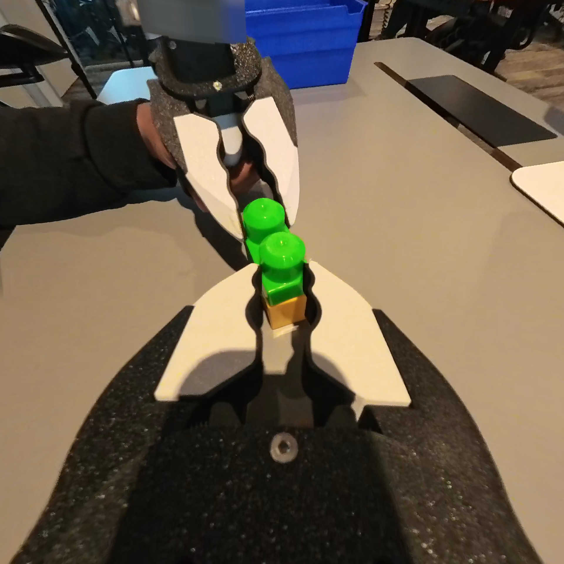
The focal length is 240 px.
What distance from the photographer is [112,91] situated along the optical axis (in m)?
0.49

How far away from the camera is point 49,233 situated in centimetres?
25.9

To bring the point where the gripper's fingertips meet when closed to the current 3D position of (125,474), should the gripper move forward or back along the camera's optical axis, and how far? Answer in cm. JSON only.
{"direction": "back", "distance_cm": 9.9}

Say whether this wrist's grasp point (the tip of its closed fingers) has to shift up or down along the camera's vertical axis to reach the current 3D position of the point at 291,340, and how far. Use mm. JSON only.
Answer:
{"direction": "down", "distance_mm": 55}

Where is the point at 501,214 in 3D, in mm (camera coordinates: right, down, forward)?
(229, -70, 246)

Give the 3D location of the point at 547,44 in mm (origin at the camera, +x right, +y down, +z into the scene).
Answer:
(3356, -3003, 2992)

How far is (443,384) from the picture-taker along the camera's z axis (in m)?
0.07

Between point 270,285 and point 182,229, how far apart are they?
16.2cm

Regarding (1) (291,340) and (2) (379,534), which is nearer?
(2) (379,534)

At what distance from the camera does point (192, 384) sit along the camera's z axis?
6.4 cm

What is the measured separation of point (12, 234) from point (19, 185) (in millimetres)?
64

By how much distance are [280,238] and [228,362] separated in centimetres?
8.2

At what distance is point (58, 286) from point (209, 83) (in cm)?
21.9

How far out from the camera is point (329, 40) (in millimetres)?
398

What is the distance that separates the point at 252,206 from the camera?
0.495ft

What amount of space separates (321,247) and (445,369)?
0.14 meters

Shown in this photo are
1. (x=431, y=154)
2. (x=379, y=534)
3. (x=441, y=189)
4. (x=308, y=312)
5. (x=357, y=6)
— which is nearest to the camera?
(x=379, y=534)

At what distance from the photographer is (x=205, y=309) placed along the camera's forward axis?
9.0 centimetres

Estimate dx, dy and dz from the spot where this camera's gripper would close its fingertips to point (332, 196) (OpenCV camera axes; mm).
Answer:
(60, -89, 133)

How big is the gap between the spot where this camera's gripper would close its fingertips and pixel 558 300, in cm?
23.0

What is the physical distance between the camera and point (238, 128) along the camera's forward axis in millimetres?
188

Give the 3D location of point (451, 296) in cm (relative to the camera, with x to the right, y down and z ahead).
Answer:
(14.1, 1.2, 19.7)

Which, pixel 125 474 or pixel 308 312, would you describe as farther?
pixel 308 312

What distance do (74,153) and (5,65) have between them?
0.33 metres

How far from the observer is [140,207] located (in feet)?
0.91

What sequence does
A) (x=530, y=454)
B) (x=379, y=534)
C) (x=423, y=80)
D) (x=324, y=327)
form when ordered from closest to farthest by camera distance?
(x=379, y=534), (x=324, y=327), (x=530, y=454), (x=423, y=80)

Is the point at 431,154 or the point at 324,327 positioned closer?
the point at 324,327
